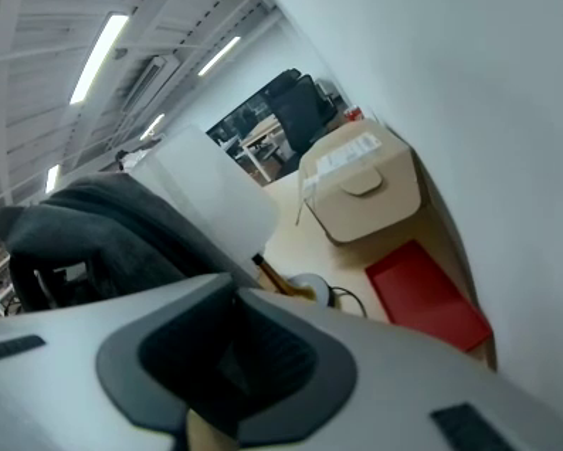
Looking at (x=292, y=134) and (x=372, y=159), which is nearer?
(x=372, y=159)

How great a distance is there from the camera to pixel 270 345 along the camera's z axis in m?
0.090

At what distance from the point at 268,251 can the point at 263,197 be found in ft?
1.253

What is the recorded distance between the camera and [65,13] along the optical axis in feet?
2.243

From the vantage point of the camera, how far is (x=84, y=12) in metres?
0.833

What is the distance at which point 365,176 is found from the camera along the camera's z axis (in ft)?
1.246

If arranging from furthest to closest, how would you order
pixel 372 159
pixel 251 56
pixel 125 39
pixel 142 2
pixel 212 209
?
1. pixel 251 56
2. pixel 125 39
3. pixel 142 2
4. pixel 372 159
5. pixel 212 209

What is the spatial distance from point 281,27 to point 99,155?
5.007 metres

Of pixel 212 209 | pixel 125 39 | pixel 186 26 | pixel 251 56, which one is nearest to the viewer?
pixel 212 209

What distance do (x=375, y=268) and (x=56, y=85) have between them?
142.67 inches

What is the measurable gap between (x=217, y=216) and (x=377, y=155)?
0.333 m

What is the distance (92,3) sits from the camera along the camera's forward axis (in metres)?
0.820

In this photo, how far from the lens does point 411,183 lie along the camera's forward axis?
1.053 ft

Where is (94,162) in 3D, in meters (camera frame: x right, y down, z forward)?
(-4.196, -1.221, 3.520)

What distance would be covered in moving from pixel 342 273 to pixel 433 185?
0.751 ft

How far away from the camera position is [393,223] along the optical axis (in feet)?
1.023

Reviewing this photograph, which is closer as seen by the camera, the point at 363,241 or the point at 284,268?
the point at 363,241

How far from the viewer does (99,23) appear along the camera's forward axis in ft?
3.656

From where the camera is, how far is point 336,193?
0.402 meters

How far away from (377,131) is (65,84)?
11.789 ft

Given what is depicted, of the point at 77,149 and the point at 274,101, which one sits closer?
the point at 274,101

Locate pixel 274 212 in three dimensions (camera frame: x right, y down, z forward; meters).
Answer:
(-0.009, -0.017, 0.275)

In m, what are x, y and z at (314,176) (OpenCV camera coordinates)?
(0.079, -0.112, 0.499)
